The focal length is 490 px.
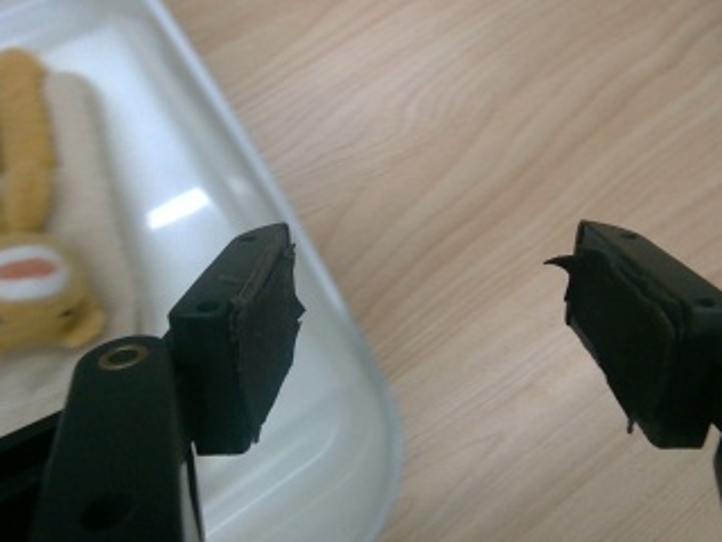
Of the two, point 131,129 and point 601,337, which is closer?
point 601,337

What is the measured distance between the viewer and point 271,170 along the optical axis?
24.2 cm

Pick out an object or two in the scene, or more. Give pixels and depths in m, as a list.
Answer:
- yellow plush toy [14, 258]: 0.206 m

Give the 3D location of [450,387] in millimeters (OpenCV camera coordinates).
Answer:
(42, 55, 228)

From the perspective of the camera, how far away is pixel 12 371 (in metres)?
0.22

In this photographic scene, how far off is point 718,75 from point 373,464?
28.8cm

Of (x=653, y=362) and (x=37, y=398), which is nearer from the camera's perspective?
(x=653, y=362)

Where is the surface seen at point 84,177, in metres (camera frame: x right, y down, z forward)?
(-0.123, -0.042, 0.230)

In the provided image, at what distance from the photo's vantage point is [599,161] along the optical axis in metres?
0.25

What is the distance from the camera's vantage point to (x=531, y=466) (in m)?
0.22

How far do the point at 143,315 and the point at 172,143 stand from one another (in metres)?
0.08

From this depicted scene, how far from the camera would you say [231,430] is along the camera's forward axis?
3.18 inches

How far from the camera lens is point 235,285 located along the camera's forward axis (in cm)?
8.4

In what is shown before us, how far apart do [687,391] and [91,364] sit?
0.296 ft

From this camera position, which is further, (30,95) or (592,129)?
(592,129)

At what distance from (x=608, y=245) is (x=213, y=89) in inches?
8.45

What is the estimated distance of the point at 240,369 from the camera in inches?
3.07

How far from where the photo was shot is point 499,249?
0.789 ft
